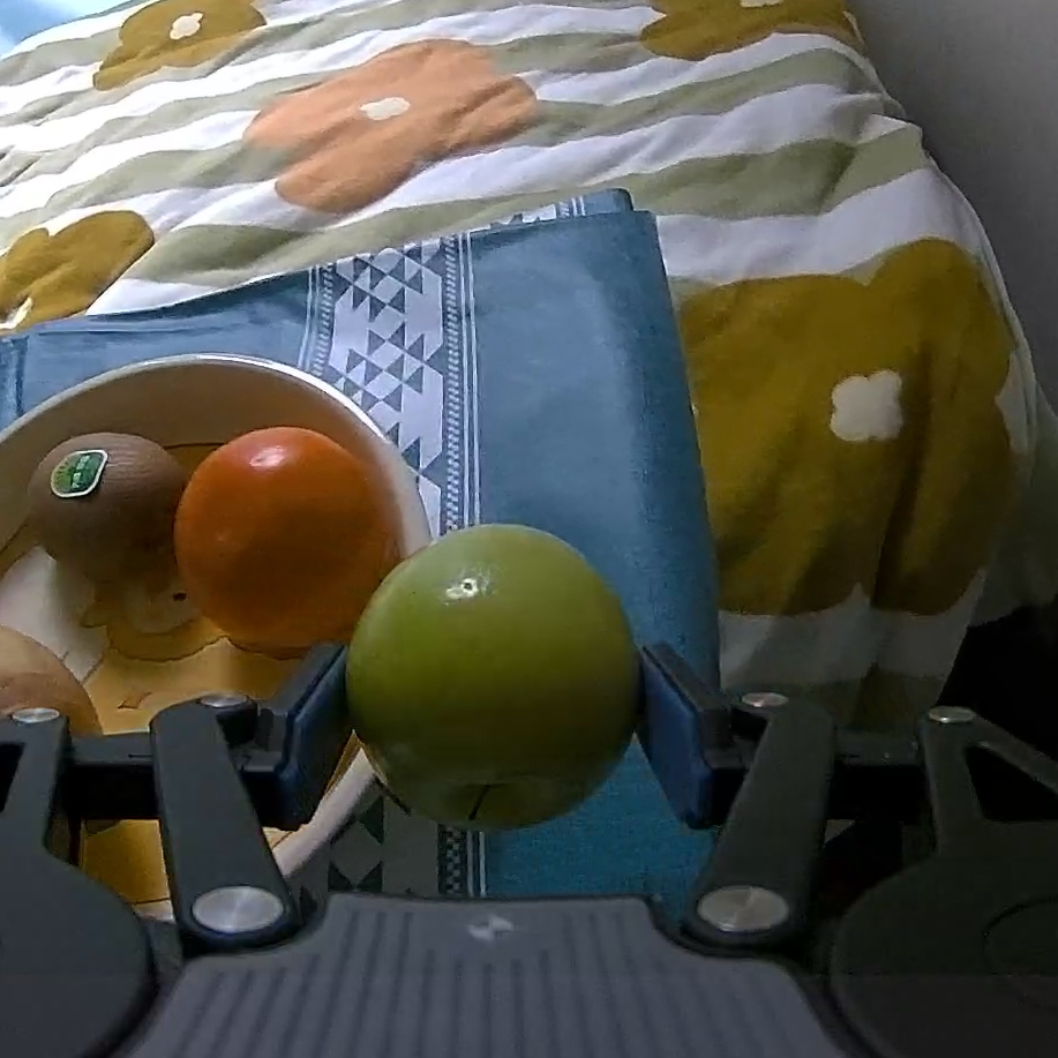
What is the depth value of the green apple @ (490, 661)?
About 4.5 inches.
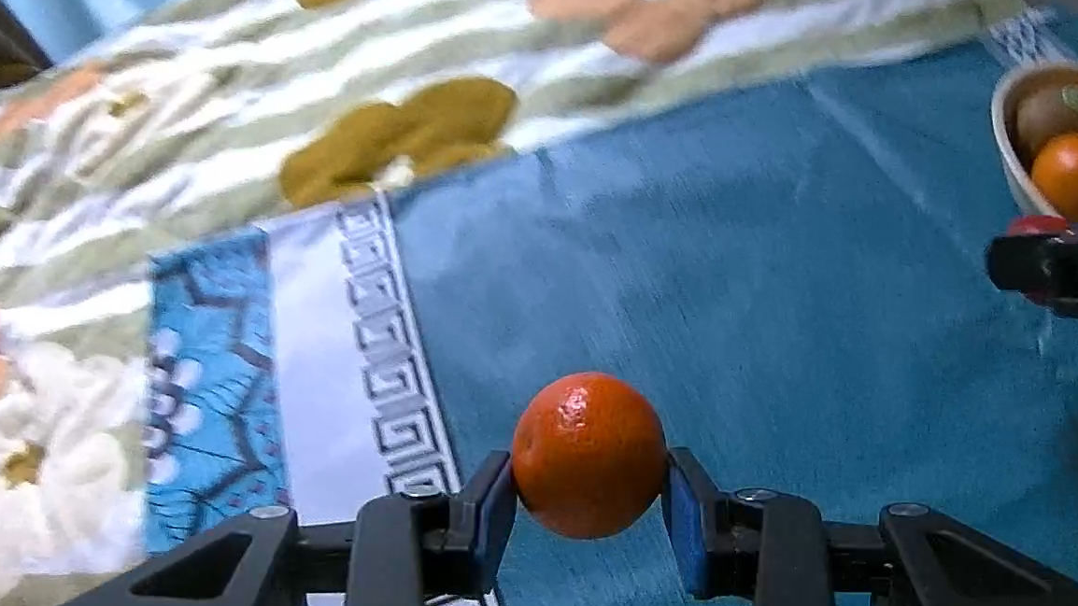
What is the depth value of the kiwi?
About 11.0 inches.
